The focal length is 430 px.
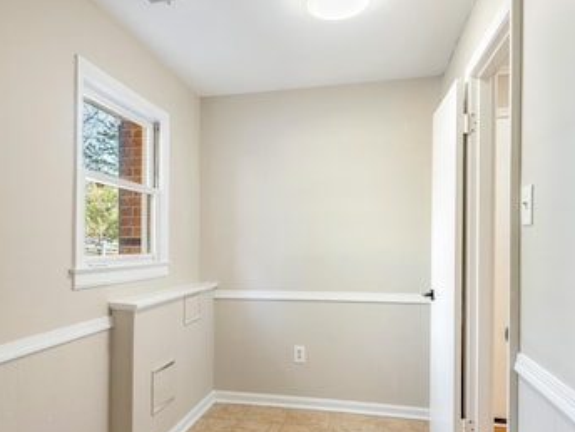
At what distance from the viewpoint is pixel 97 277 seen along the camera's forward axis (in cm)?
211

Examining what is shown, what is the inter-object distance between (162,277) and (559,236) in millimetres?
2284

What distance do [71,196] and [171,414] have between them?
155 cm

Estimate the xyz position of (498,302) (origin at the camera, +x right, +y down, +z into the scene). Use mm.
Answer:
(1446, 596, 3082)

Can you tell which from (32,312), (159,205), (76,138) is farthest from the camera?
(159,205)

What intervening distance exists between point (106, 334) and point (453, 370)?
1819 millimetres

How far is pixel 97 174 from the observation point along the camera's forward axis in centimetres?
225

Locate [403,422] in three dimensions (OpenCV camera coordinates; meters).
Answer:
(0.80, 1.46, 3.08)

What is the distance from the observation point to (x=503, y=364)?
310 centimetres

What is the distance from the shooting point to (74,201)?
197 cm

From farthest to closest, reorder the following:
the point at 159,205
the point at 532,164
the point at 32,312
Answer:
the point at 159,205 > the point at 32,312 > the point at 532,164

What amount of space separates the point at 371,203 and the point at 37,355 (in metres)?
2.38

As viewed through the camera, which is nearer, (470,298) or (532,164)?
(532,164)

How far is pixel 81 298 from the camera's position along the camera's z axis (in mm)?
1992

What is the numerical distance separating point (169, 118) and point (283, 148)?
917 millimetres

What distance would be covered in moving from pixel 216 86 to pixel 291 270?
1.54 meters

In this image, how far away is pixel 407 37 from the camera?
260cm

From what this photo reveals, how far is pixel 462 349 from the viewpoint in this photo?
90.1 inches

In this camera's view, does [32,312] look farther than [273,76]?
No

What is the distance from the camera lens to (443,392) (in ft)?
8.03

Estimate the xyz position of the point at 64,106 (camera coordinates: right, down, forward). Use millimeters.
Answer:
(-1030, -503, 1909)

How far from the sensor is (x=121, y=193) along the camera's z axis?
8.49ft

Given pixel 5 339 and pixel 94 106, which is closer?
pixel 5 339
